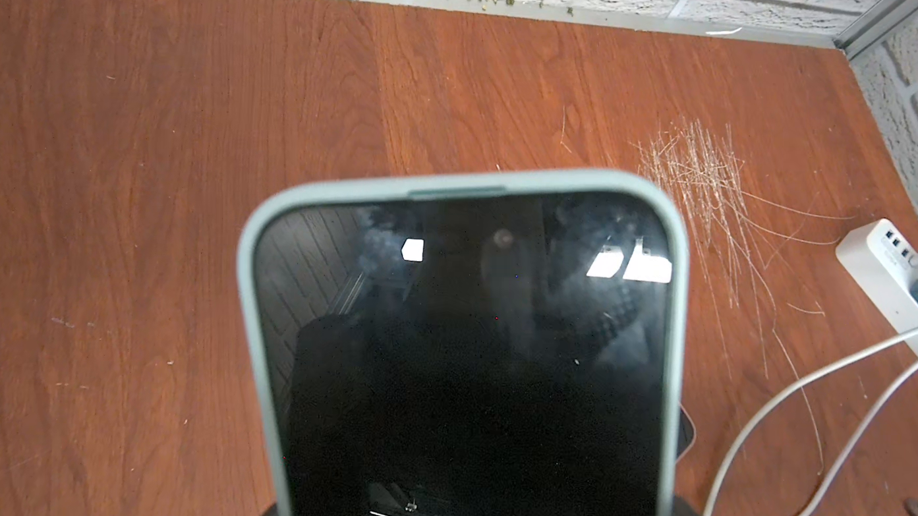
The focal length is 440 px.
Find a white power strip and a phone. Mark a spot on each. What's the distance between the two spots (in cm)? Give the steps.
White power strip: pixel (874, 252), depth ≈ 42.3 cm
Phone: pixel (474, 515), depth ≈ 8.7 cm
Difference in the image plane ≈ 38.1 cm
Depth difference = 42.3 − 8.7 = 33.6 cm
Total distance = √(difference in the image plane² + depth difference²) = √(38.1² + 33.6²) = 50.8 cm
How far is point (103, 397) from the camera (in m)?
0.262
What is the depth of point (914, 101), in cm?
55.1
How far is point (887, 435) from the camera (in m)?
0.396
